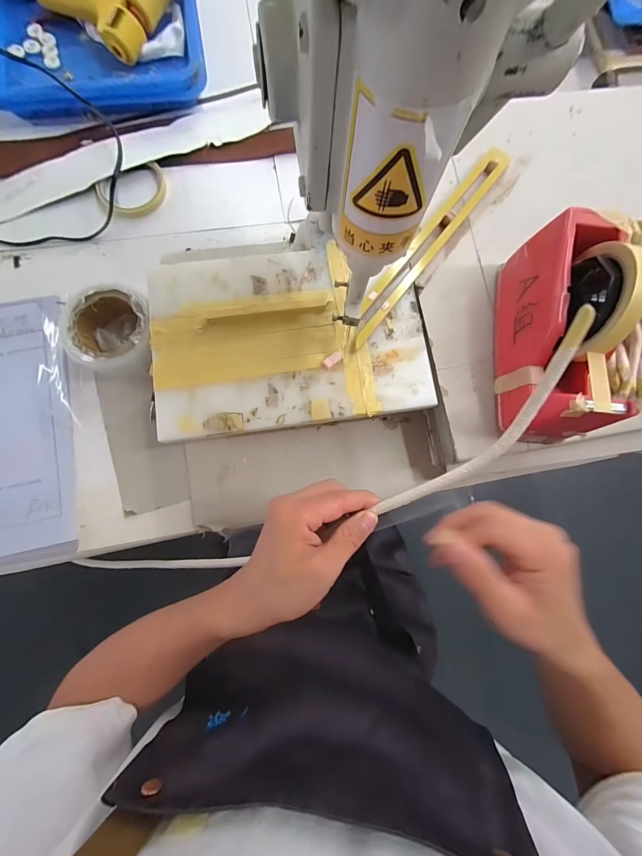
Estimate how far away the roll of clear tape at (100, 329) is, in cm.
39.2
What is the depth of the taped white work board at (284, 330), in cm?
36.0
